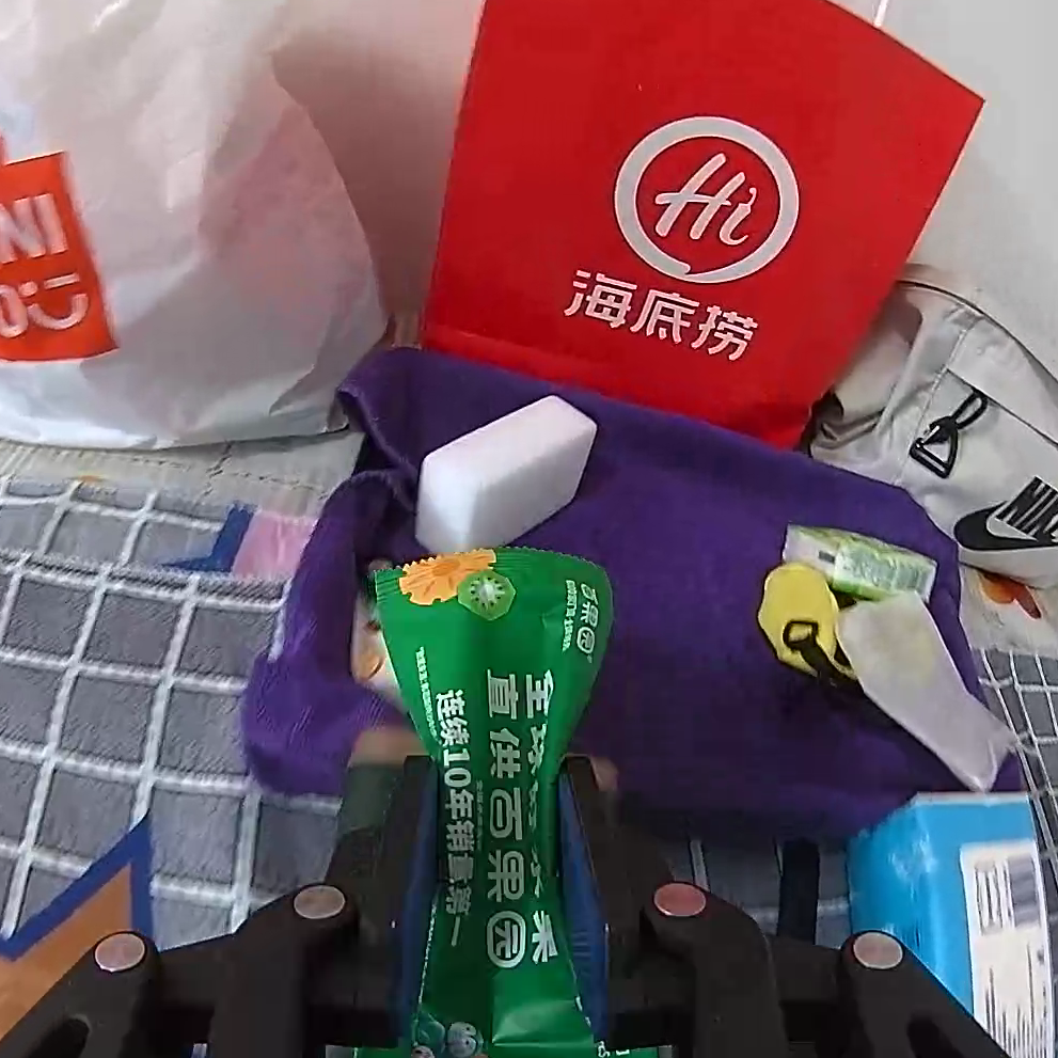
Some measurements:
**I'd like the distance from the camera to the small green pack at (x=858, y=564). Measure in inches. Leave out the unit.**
11.4

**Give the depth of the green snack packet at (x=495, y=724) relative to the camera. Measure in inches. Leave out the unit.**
4.7

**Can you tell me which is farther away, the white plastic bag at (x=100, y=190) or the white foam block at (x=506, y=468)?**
white foam block

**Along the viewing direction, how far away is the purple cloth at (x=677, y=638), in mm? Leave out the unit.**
290

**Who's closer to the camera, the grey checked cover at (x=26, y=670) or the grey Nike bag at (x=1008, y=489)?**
grey checked cover

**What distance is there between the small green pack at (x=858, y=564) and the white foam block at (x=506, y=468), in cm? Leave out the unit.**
18.2

